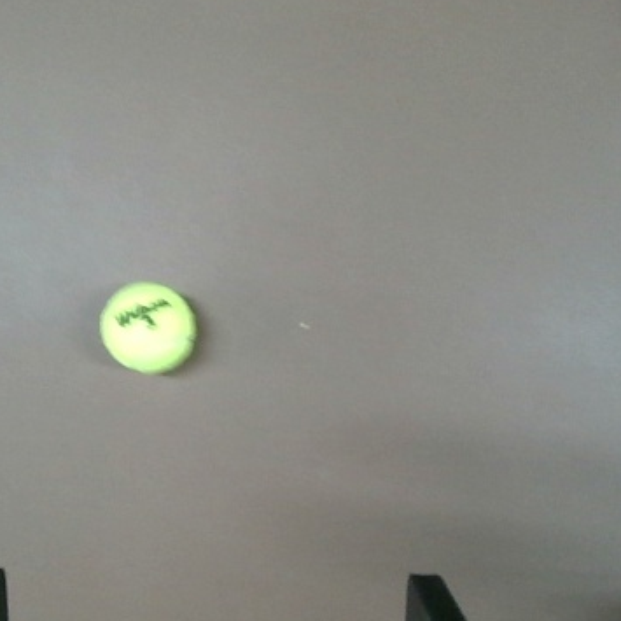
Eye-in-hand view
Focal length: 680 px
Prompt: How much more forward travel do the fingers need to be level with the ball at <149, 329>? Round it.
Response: 0.34 m

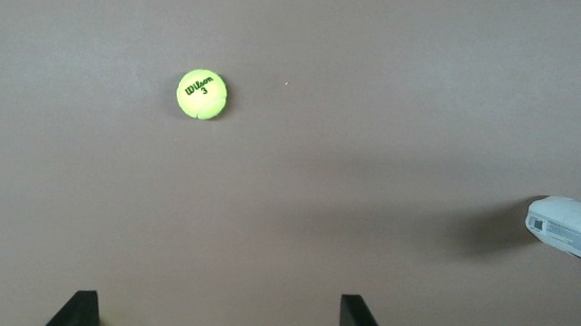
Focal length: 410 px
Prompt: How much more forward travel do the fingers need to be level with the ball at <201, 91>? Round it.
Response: 0.39 m

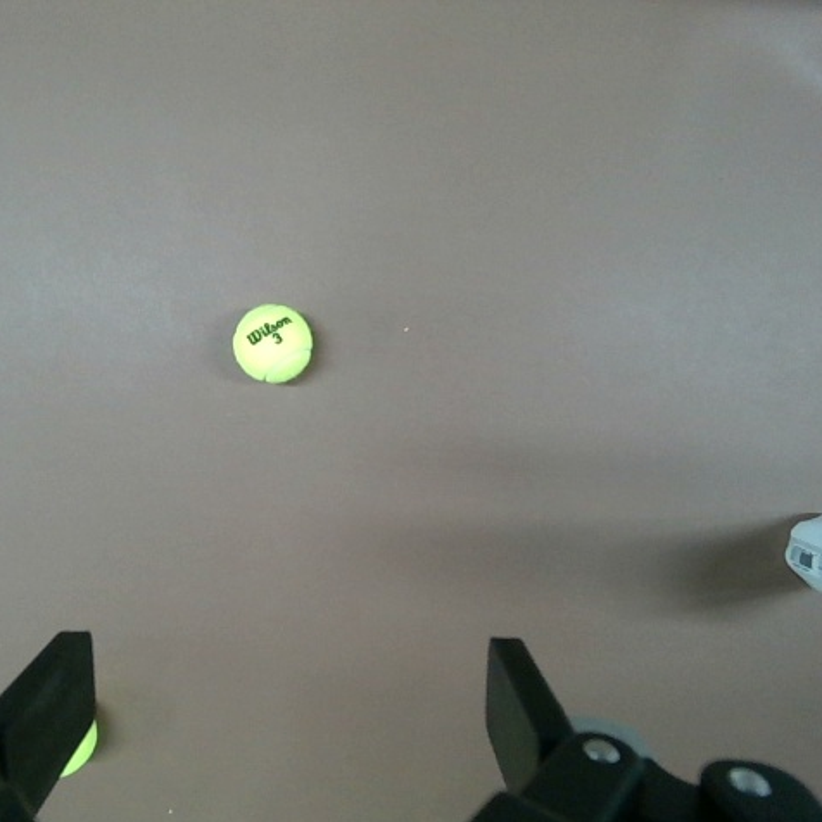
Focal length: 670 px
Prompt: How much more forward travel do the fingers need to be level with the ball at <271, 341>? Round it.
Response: 0.41 m

